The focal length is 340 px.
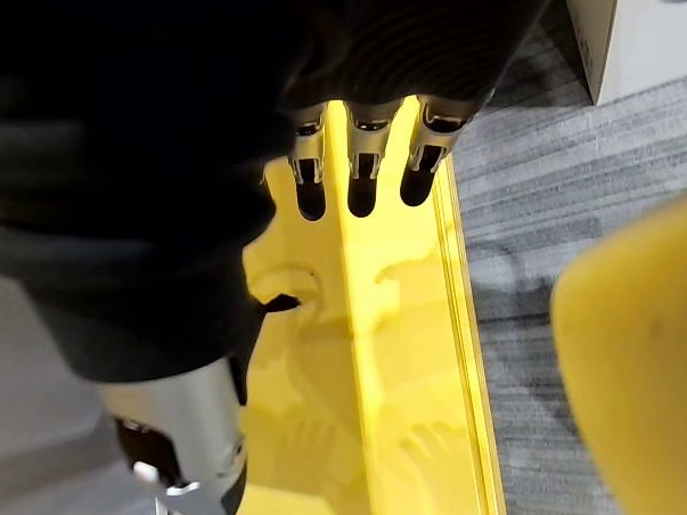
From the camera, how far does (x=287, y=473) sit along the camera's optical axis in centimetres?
48.4

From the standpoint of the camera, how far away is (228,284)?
60 mm

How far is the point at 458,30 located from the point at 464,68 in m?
0.012

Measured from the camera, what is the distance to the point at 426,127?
0.373 feet

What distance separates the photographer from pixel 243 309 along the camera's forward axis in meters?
0.065

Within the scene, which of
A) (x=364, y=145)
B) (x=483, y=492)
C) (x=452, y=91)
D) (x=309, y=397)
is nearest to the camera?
(x=452, y=91)

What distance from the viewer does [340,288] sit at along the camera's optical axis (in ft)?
1.498

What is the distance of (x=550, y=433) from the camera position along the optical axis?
0.514 metres

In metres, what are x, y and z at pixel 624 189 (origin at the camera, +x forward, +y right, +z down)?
(0.480, 0.390, -0.094)

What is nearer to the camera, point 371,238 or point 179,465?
point 179,465

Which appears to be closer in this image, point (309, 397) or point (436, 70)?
point (436, 70)

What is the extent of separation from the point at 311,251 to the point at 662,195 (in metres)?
0.472

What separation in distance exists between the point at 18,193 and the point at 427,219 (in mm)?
402

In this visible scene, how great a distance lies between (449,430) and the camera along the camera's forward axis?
39.5cm

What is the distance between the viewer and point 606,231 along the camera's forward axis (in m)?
0.492

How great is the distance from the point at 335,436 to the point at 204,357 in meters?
0.452

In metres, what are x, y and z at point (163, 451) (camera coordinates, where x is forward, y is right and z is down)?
(0.062, -0.033, 0.036)

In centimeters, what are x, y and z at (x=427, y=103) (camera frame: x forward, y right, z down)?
(10.0, 2.4, -4.4)

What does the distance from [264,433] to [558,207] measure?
555 millimetres

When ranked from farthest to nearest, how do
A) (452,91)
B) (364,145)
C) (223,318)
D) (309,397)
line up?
(309,397) → (364,145) → (452,91) → (223,318)

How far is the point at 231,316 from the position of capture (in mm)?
62

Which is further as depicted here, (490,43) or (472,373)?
(472,373)

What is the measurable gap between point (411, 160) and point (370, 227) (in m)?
0.313
